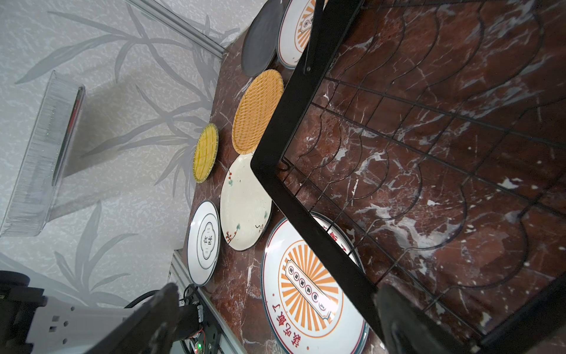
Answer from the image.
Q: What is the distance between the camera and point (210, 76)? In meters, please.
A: I'd say 0.774 m.
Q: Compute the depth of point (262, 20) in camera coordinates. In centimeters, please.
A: It's roughly 50.4 cm from the lens.
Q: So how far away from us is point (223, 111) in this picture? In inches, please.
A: I'd estimate 24.5 in.
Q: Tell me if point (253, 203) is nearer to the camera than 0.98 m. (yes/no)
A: yes
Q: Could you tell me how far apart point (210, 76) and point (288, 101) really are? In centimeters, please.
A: It comes to 61.8 cm.
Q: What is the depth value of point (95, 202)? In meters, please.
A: Looks like 0.598 m.
